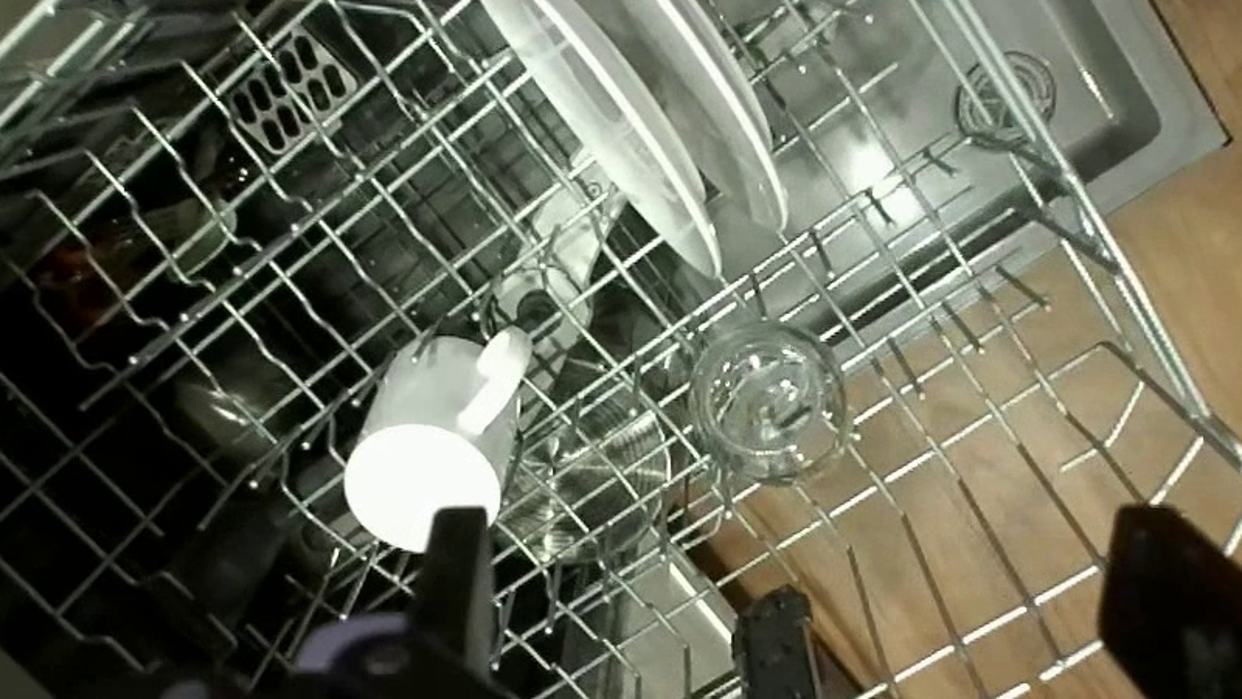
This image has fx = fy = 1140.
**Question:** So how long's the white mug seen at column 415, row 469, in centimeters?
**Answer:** Roughly 12.2 cm.

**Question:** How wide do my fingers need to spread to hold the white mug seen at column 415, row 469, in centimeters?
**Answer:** Roughly 7.7 cm.

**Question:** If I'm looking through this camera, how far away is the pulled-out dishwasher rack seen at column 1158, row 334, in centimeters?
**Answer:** Roughly 50.8 cm.

